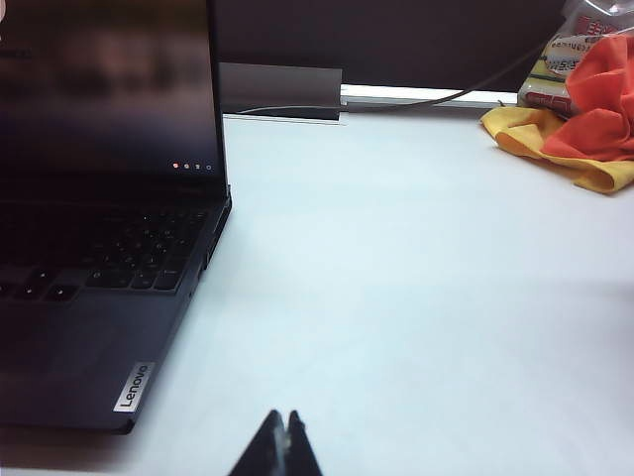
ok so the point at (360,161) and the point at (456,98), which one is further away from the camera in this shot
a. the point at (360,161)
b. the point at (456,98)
b
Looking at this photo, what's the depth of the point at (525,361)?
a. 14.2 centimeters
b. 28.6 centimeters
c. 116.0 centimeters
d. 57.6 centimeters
b
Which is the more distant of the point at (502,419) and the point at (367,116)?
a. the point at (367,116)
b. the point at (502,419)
a
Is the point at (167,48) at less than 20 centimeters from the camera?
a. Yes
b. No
b
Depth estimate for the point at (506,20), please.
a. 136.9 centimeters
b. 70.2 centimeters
b
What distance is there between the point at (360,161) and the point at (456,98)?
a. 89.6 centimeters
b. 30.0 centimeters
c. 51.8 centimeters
b
